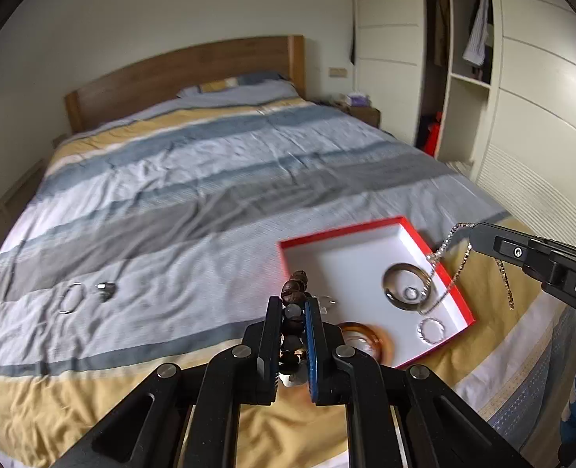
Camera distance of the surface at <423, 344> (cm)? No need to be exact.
Approx. 24 centimetres
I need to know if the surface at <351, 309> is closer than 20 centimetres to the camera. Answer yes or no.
No
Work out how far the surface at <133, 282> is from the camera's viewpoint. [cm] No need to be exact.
Approx. 33 centimetres
